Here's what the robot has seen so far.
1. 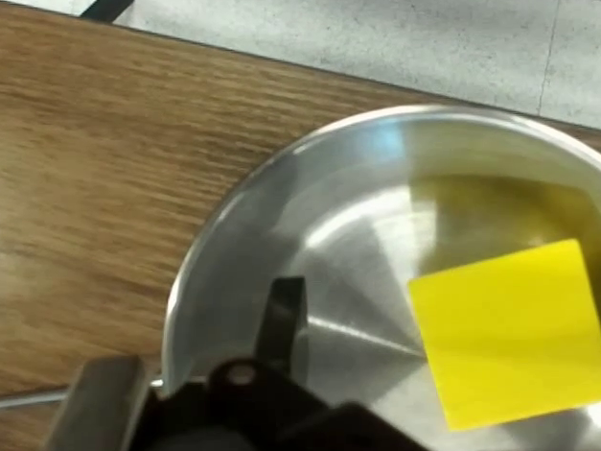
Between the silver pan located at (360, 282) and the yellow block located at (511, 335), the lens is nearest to the yellow block.
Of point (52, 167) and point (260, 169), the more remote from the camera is point (52, 167).
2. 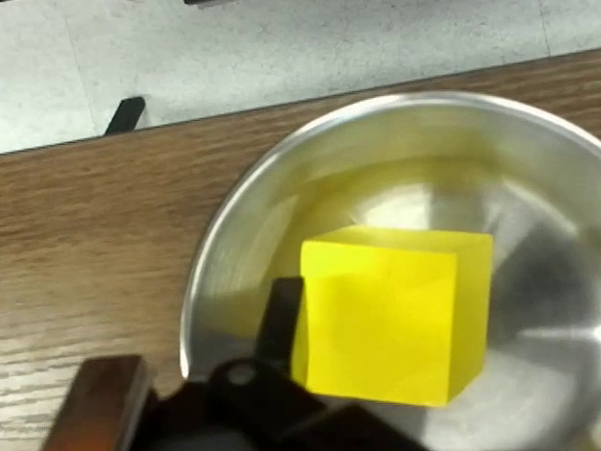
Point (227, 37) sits 931 millimeters from the camera.
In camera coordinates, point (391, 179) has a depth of 195 millimeters.
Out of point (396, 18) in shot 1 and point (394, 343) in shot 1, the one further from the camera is point (396, 18) in shot 1.
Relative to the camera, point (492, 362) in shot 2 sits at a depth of 197 millimeters.
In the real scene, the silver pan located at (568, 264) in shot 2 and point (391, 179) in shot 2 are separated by 54 millimeters, point to point.
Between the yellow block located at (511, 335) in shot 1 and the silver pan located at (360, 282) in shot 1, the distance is 44 millimeters.
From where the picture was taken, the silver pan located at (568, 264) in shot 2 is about 187 millimeters away.
